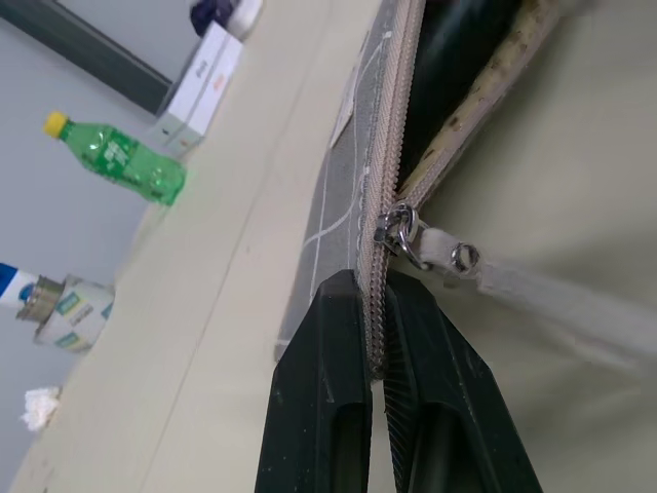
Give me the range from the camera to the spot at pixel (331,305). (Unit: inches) 3.0 in
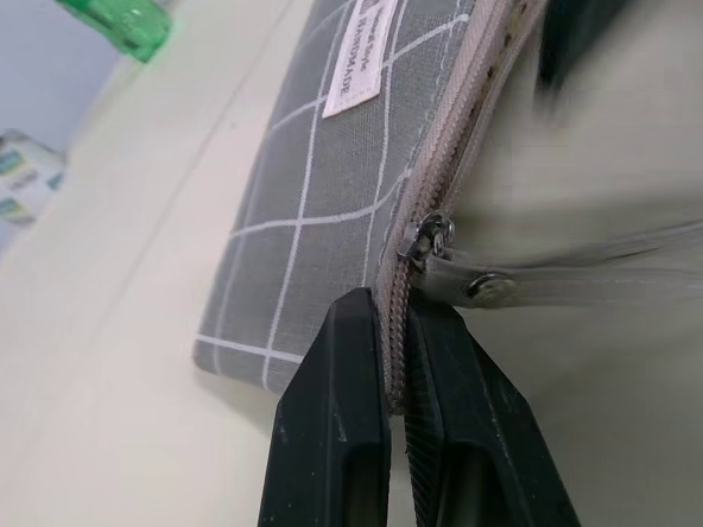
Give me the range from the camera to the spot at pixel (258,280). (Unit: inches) 5.8 in
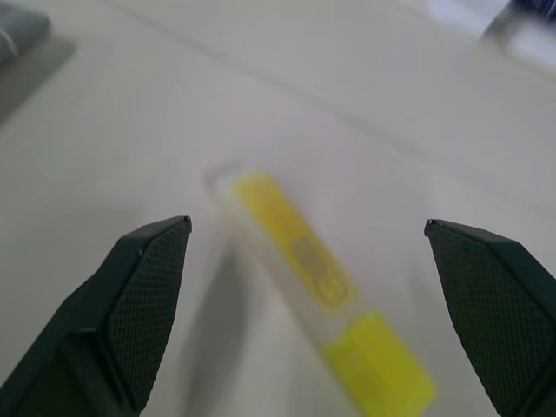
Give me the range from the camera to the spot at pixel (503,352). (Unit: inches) 2.7 in
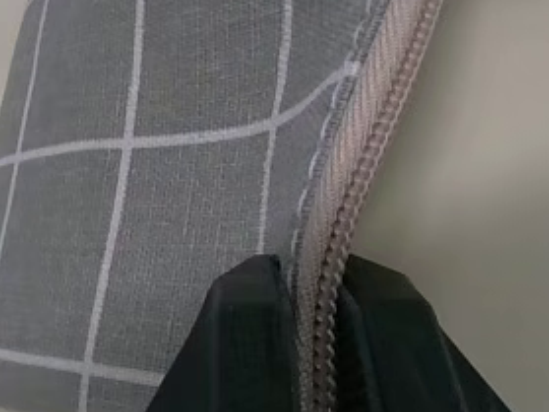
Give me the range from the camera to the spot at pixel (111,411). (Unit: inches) 4.6 in
